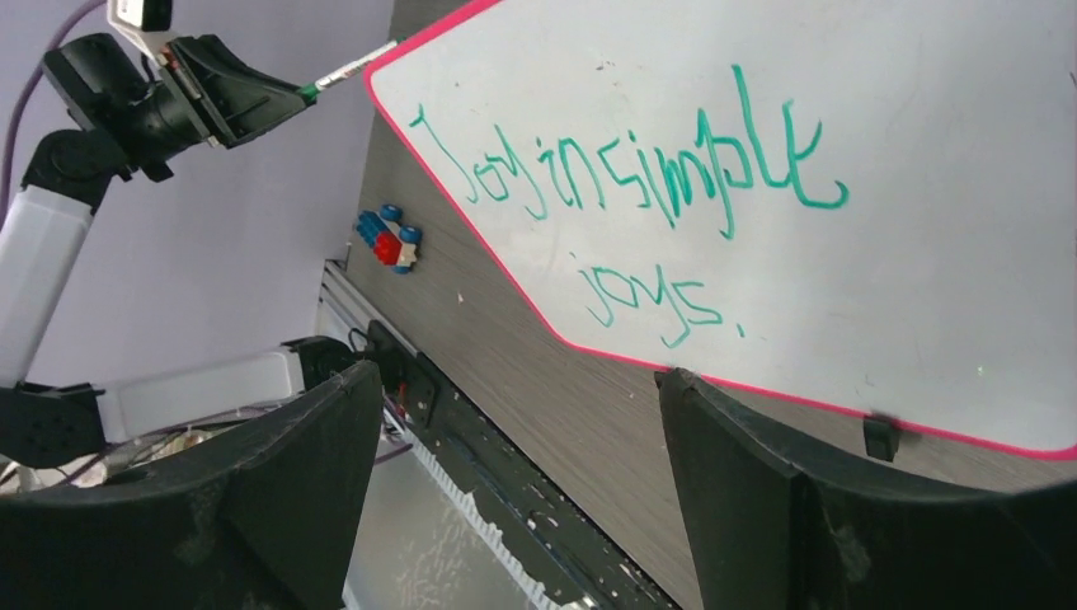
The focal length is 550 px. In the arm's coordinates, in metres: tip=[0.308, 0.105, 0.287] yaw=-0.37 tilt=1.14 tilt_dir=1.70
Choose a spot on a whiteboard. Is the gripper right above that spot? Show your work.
Whiteboard: pixel (753, 178)
Going straight down, the gripper lands at: (812, 357)
Gap right in the image: about 0.011 m (as if seen from straight overhead; perspective puts the point's pixel left of the landing spot)
Gap up in the image: about 0.077 m
Image right, in the arm's axes = (cos(yaw), sin(yaw)) = (cos(-0.37), sin(-0.37)) = (0.932, -0.362)
Image up, in the arm's axes = (-sin(yaw), cos(yaw)) = (0.362, 0.932)
Move = gap right * image right + gap up * image up = 0.011 * (0.932, -0.362) + 0.077 * (0.362, 0.932) = (0.038, 0.068) m
Target = tip + move = (0.308, 0.105) + (0.038, 0.068) = (0.346, 0.173) m
Length of the move = sqrt(0.038^2 + 0.068^2) = 0.078 m
Lined up (within 0.02 m)? 0.078 >= 0.02, so no
